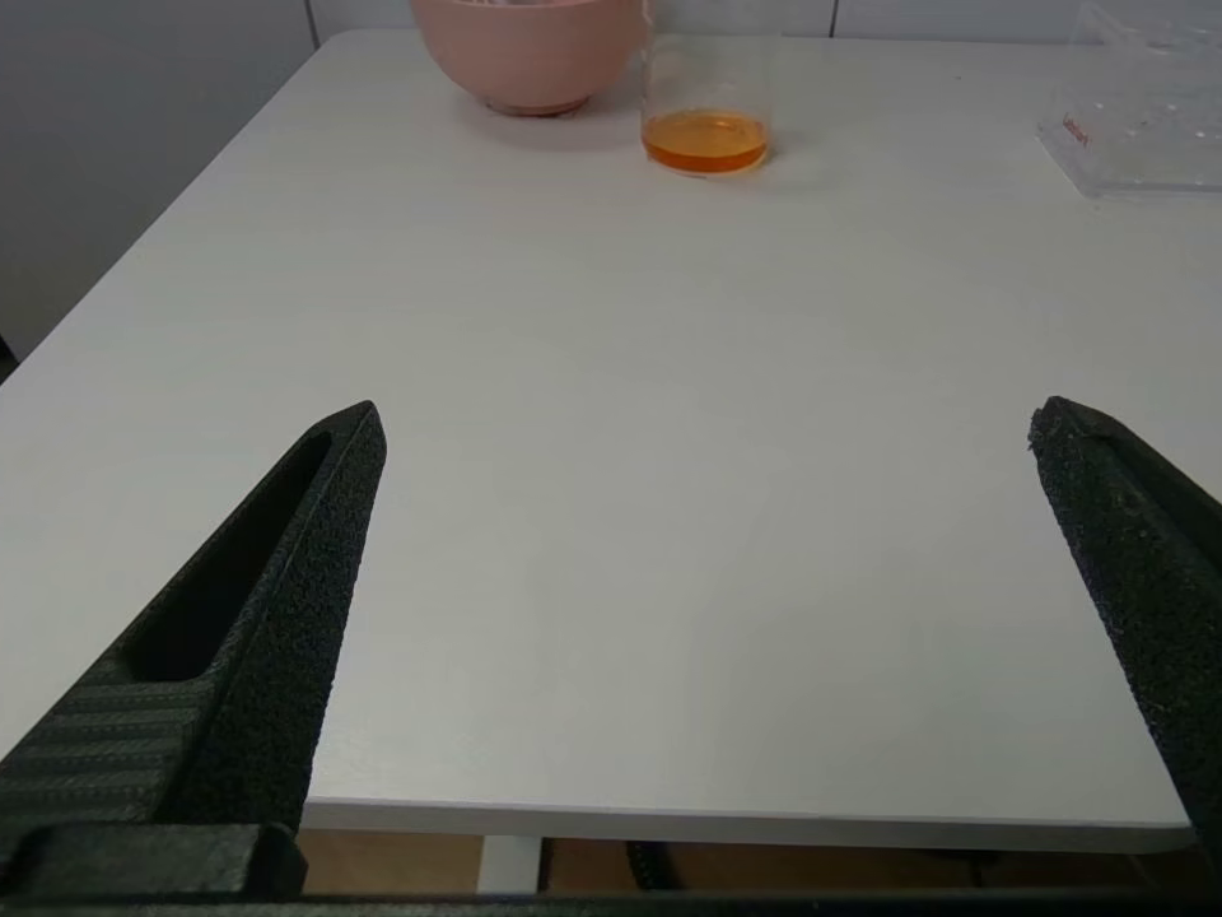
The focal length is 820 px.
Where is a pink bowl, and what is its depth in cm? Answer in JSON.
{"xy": [533, 55], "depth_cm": 45.9}
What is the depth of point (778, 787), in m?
0.214
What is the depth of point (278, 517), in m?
0.096
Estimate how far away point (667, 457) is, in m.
0.300
